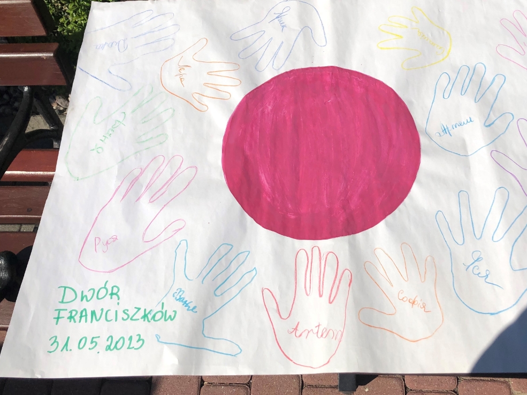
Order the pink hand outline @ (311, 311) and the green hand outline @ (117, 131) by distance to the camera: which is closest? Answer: Looks like the pink hand outline.
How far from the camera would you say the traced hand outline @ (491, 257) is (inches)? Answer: The depth is 25.7 in.
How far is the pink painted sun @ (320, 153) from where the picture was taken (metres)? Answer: Its depth is about 0.733 m.
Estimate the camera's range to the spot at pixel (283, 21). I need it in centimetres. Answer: The camera is 81.9 cm from the spot at pixel (283, 21).
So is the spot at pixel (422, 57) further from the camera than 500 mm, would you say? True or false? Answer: true
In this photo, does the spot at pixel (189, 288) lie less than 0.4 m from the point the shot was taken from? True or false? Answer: false
